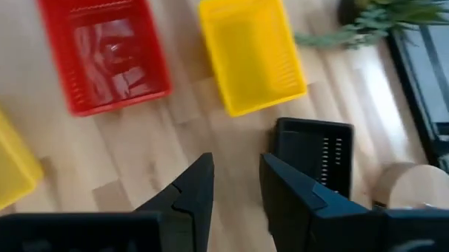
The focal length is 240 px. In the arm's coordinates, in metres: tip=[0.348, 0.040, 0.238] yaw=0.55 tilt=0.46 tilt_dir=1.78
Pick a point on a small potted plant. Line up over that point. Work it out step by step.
Small potted plant: pixel (377, 10)
Where the gripper would land: (195, 147)
Gap right in the picture ≈ 0.260 m
Gap up in the picture ≈ 0.203 m
Picture right, in the arm's axes = (cos(yaw), sin(yaw)) = (cos(0.55), sin(0.55)) = (0.853, 0.523)
Picture up, in the arm's axes = (-sin(yaw), cos(yaw)) = (-0.523, 0.853)
Move = gap right * picture right + gap up * picture up = 0.260 * (0.853, 0.523) + 0.203 * (-0.523, 0.853) = (0.116, 0.309) m
New position = tip + move = (0.348, 0.040) + (0.116, 0.309) = (0.464, 0.349) m
Length of the move = sqrt(0.116^2 + 0.309^2) = 0.330 m
Lined up before the move (within 0.02 m)? 0.330 >= 0.02, so no
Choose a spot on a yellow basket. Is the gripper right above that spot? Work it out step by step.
Yellow basket: pixel (245, 25)
Where the gripper would land: (195, 147)
Gap right in the picture ≈ 0.078 m
Gap up in the picture ≈ 0.194 m
Picture right, in the arm's axes = (cos(yaw), sin(yaw)) = (cos(0.55), sin(0.55)) = (0.853, 0.523)
Picture up, in the arm's axes = (-sin(yaw), cos(yaw)) = (-0.523, 0.853)
Move = gap right * picture right + gap up * picture up = 0.078 * (0.853, 0.523) + 0.194 * (-0.523, 0.853) = (-0.035, 0.206) m
New position = tip + move = (0.348, 0.040) + (-0.035, 0.206) = (0.313, 0.246) m
Length of the move = sqrt((-0.035)^2 + 0.206^2) = 0.209 m
Lined up (within 0.02 m)? 0.209 >= 0.02, so no
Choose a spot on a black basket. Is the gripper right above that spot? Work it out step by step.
Black basket: pixel (311, 144)
Where the gripper would land: (195, 147)
Gap right in the picture ≈ 0.189 m
Gap up in the picture ≈ 0.005 m
Picture right, in the arm's axes = (cos(yaw), sin(yaw)) = (cos(0.55), sin(0.55)) = (0.853, 0.523)
Picture up, in the arm's axes = (-sin(yaw), cos(yaw)) = (-0.523, 0.853)
Move = gap right * picture right + gap up * picture up = 0.189 * (0.853, 0.523) + 0.005 * (-0.523, 0.853) = (0.159, 0.103) m
New position = tip + move = (0.348, 0.040) + (0.159, 0.103) = (0.507, 0.143) m
Length of the move = sqrt(0.159^2 + 0.103^2) = 0.189 m
Lined up (within 0.02 m)? 0.189 >= 0.02, so no
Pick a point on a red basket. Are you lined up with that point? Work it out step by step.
Red basket: pixel (112, 69)
Where the gripper would land: (195, 147)
Gap right in the picture ≈ -0.118 m
Gap up in the picture ≈ 0.109 m
Picture right, in the arm's axes = (cos(yaw), sin(yaw)) = (cos(0.55), sin(0.55)) = (0.853, 0.523)
Picture up, in the arm's axes = (-sin(yaw), cos(yaw)) = (-0.523, 0.853)
Move = gap right * picture right + gap up * picture up = -0.118 * (0.853, 0.523) + 0.109 * (-0.523, 0.853) = (-0.158, 0.031) m
New position = tip + move = (0.348, 0.040) + (-0.158, 0.031) = (0.190, 0.071) m
Length of the move = sqrt((-0.158)^2 + 0.031^2) = 0.161 m
Lined up (within 0.02 m)? 0.161 >= 0.02, so no
